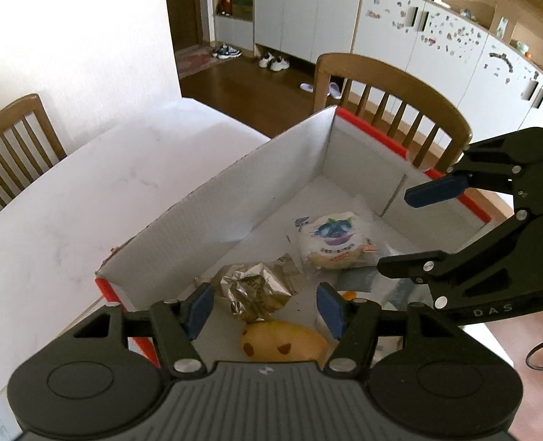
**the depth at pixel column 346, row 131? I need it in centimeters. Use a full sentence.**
In this image, the depth of pixel column 346, row 131 is roughly 27.3 centimeters.

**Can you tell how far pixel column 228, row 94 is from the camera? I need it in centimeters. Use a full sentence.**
The z-distance from the camera to pixel column 228, row 94 is 185.3 centimeters.

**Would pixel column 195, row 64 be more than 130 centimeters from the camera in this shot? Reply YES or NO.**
YES

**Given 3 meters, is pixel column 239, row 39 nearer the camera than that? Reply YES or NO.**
YES

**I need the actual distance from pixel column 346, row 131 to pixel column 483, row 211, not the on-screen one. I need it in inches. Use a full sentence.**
The Euclidean distance from pixel column 346, row 131 to pixel column 483, row 211 measures 6.7 inches.

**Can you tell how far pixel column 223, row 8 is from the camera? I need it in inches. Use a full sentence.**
Pixel column 223, row 8 sits 78.3 inches from the camera.

